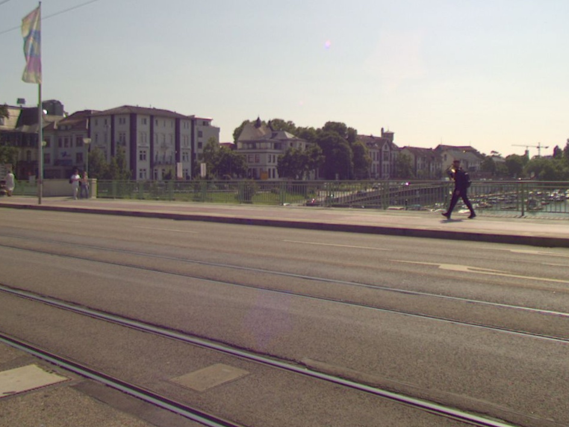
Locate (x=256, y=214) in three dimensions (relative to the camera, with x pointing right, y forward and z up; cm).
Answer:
(-105, 2220, -3)

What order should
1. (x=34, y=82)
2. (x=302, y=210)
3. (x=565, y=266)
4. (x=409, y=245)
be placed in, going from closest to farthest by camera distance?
1. (x=565, y=266)
2. (x=409, y=245)
3. (x=302, y=210)
4. (x=34, y=82)

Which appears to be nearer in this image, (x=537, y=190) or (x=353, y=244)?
(x=353, y=244)

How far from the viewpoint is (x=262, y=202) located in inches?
1036

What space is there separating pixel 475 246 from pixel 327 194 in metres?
10.4

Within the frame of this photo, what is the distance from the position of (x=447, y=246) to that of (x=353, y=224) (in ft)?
13.1

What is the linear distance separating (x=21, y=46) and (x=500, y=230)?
79.1 feet

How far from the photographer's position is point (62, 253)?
35.7 feet

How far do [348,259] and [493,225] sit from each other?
7.30 metres

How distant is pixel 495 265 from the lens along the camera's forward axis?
1046cm

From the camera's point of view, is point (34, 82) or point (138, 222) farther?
point (34, 82)

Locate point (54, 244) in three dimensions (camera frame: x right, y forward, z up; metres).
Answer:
(-4.86, 12.61, -0.63)

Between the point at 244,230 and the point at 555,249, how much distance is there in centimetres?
861

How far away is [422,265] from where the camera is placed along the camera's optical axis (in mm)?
10351

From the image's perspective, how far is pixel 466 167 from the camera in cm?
1862

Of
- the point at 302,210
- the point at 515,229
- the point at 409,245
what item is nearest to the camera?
the point at 409,245

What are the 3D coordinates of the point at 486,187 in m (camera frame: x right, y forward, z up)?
(6.60, 19.87, 0.85)

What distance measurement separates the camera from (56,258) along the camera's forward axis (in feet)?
33.9

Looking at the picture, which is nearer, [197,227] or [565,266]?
[565,266]

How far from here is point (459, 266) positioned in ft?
33.8

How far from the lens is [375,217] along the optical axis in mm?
20132

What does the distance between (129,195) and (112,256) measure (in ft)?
74.8

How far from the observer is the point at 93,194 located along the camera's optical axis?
34799 mm
